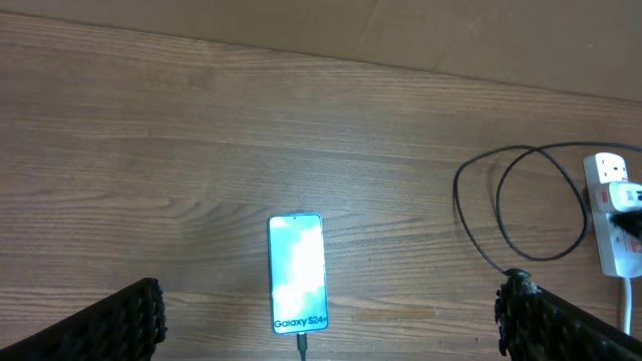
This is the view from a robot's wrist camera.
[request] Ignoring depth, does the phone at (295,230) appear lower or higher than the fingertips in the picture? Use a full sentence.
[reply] In the picture, the phone at (295,230) appears higher than the fingertips.
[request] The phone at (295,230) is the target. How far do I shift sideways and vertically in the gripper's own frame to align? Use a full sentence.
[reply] In the gripper's frame, pointing the fingers straight at the phone at (295,230) calls for a shift of 3.8 cm to the left and 19.4 cm down.
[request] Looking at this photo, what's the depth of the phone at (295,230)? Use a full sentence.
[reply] The camera is separated from the phone at (295,230) by 46.4 cm.
